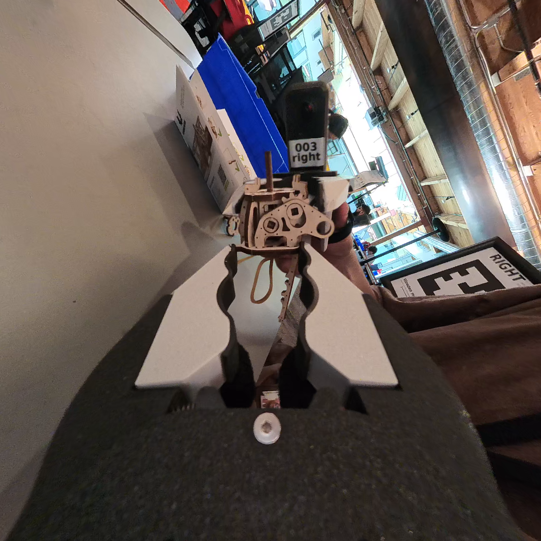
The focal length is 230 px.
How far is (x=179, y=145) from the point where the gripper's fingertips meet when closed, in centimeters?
28.5

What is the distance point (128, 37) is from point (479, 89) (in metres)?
4.010

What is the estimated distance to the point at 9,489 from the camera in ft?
0.305

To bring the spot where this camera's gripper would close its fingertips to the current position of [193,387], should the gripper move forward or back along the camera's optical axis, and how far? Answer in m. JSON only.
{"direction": "back", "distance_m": 0.090}

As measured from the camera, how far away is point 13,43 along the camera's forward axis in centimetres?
17.8

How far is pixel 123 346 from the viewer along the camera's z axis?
72 mm

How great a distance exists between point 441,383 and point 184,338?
0.252ft

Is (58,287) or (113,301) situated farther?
(113,301)

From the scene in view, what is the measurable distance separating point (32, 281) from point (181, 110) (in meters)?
0.304

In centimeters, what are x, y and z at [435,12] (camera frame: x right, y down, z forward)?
(196.1, -306.9, 269.8)

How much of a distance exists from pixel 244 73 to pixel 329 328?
28.29 inches

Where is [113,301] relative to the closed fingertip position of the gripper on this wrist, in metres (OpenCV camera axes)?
(-0.111, 0.036, 0.008)

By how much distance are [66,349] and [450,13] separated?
4437mm

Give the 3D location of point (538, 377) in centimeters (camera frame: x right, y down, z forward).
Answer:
(26.5, 10.6, 22.5)

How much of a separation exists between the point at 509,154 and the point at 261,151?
399.2 centimetres

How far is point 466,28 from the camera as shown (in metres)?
2.627

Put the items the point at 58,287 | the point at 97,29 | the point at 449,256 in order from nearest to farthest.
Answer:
the point at 58,287 < the point at 97,29 < the point at 449,256

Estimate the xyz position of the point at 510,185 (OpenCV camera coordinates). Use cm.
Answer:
(303.7, -108.0, 287.7)

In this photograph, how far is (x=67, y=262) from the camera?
0.146m

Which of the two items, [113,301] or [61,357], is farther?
[113,301]

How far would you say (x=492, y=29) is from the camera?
9.191 ft

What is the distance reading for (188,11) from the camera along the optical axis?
272.0 centimetres

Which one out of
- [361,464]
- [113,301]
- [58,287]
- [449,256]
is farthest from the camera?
[449,256]

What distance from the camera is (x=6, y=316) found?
11.3 cm

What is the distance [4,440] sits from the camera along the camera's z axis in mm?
97

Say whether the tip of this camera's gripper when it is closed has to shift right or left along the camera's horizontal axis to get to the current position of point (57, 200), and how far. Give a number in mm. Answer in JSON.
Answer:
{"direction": "left", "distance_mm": 147}

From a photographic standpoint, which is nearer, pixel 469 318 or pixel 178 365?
pixel 178 365
